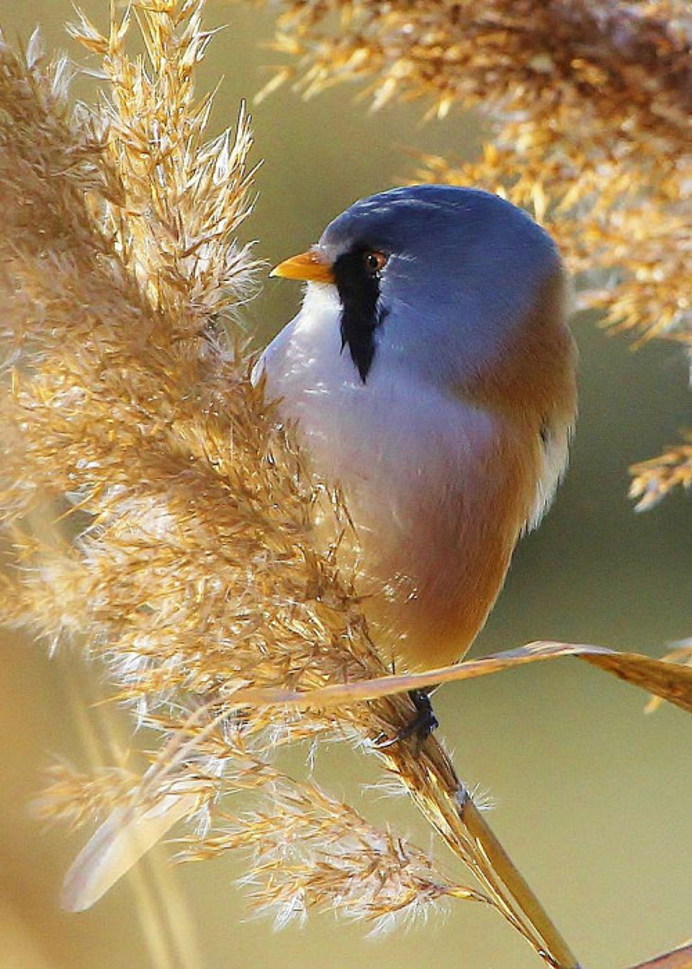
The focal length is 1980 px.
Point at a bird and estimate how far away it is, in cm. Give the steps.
Location: (411, 428)
Opposite edges: (79, 910), (505, 201)
Size in pixels = sqrt((505 - 79)**2 + (910 - 201)**2) = 827 px
True size ~ 13.5 cm
Depth = focal length * true size / size in pixels = 1980 * 13.5 / 827 = 32.3 cm
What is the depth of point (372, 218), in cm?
32.6
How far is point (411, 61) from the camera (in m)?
0.27
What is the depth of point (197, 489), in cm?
25.1
